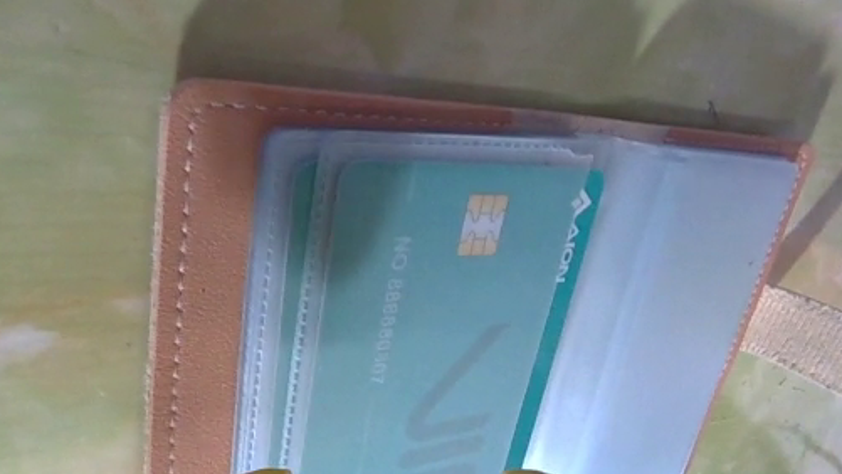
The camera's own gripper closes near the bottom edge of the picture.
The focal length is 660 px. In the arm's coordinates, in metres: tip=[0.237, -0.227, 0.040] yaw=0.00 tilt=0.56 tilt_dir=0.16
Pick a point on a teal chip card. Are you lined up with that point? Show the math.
Teal chip card: pixel (431, 357)
Going straight down, the gripper lands at: (334, 391)
Error right in the picture ≈ 0.018 m
Error up in the picture ≈ 0.001 m
Picture right, in the arm's axes = (cos(yaw), sin(yaw)) = (cos(0.00), sin(0.00)) = (1.000, 0.000)
Picture up, in the arm's axes = (-sin(yaw), cos(yaw)) = (0.000, 1.000)
Move = error right × picture right + error up × picture up = 0.018 × (1.000, 0.000) + 0.001 × (0.000, 1.000) = (0.018, 0.001) m
New position = tip + move = (0.237, -0.227) + (0.018, 0.001) = (0.255, -0.226) m
Distance to move = √(0.018² + 0.001²) = 0.018 m
Lined up (within 0.02 m)? 0.018 < 0.02, so yes
